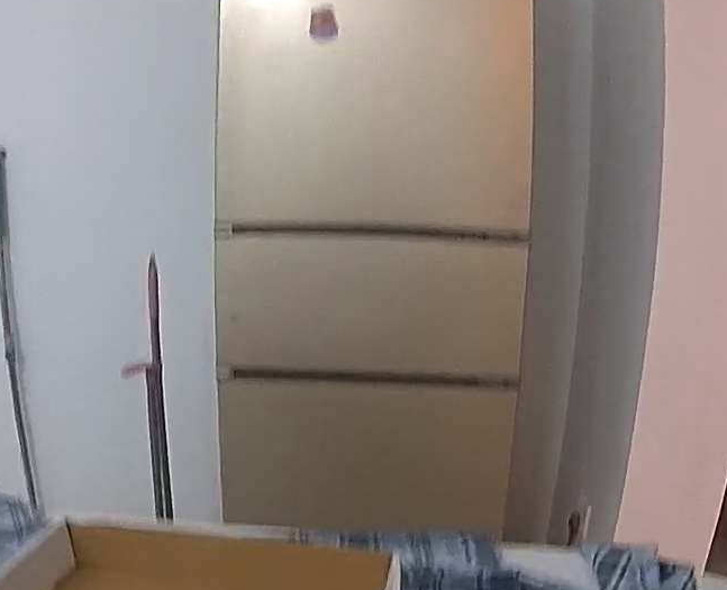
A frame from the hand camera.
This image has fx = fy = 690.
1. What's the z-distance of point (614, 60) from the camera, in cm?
144.8 cm from the camera.
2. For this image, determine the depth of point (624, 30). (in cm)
Approximately 136.8 cm.
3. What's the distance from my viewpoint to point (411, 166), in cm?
That's 112.5 cm.
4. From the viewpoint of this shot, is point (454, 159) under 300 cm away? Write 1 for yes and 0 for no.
1
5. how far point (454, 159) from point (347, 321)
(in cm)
32.5 cm
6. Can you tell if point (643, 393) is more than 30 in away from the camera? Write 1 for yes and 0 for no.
1
